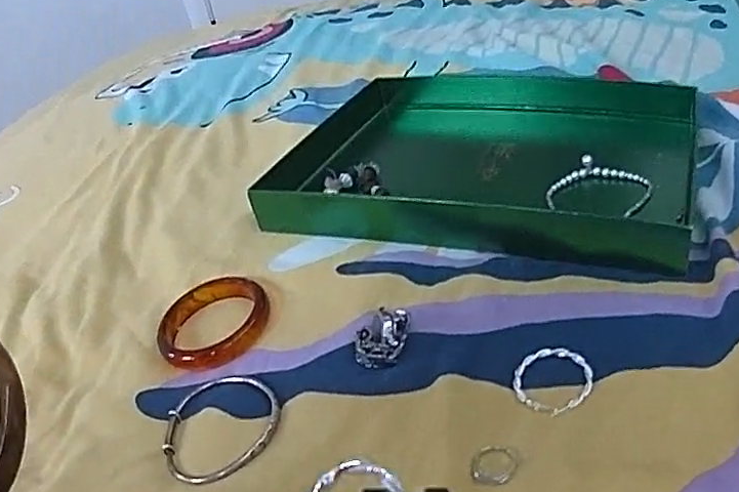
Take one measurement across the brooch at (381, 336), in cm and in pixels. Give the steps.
True size ≈ 3.5 cm
Edge pixels: (369, 368), (393, 309)
Size in pixels = sqrt((393 - 369)^2 + (368 - 309)^2) = 64 px
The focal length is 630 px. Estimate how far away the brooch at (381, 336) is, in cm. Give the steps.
Depth = focal length * true size / size in pixels = 630 * 3.5 / 64 = 34.5 cm
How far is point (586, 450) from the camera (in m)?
0.264
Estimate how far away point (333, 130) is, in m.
0.514
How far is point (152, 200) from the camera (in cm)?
54.0
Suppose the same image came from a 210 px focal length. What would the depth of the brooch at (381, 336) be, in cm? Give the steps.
Depth = focal length * true size / size in pixels = 210 * 3.5 / 64 = 11.5 cm
